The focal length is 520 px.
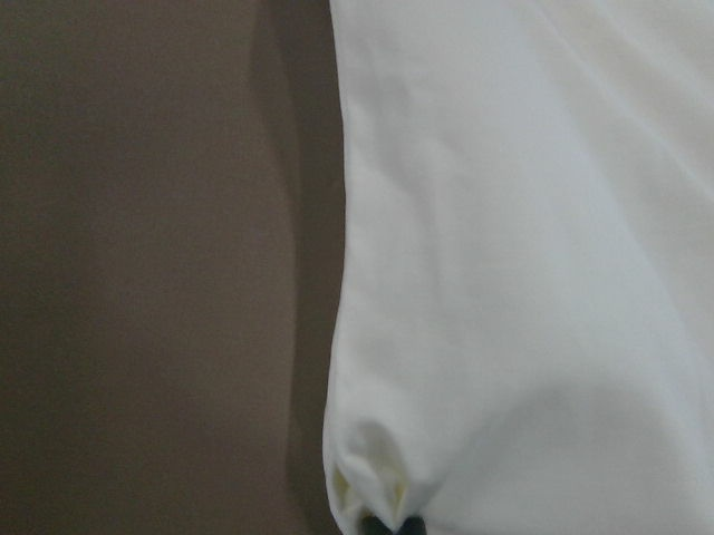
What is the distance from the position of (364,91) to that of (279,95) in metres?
0.032

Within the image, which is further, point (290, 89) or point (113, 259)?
point (290, 89)

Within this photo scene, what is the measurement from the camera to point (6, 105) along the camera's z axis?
0.566 feet

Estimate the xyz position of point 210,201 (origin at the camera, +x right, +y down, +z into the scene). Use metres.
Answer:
(-0.050, -0.023, 0.175)

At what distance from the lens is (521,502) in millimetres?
161

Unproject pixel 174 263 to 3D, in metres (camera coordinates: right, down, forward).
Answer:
(-0.059, -0.002, 0.169)

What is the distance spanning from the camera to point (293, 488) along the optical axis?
159 mm

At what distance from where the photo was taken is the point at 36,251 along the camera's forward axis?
0.537 ft

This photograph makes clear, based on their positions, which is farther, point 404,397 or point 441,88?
point 441,88

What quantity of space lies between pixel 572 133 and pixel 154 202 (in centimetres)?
15.4

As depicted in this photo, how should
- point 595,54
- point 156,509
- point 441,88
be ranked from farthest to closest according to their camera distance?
point 595,54 → point 441,88 → point 156,509

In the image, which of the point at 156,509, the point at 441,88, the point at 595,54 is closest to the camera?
the point at 156,509

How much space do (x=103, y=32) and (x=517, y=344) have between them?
0.177m

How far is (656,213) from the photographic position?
196 millimetres

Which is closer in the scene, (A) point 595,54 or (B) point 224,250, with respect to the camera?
(B) point 224,250

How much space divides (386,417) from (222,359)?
0.055 m

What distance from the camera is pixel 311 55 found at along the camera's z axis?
0.192m

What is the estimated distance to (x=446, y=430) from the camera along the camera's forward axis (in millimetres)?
154

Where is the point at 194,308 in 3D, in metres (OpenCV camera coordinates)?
(-0.052, 0.012, 0.167)

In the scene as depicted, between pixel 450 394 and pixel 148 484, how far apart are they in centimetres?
9.4

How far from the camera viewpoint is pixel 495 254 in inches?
6.54

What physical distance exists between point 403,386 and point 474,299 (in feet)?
0.115

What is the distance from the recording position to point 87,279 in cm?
16.4
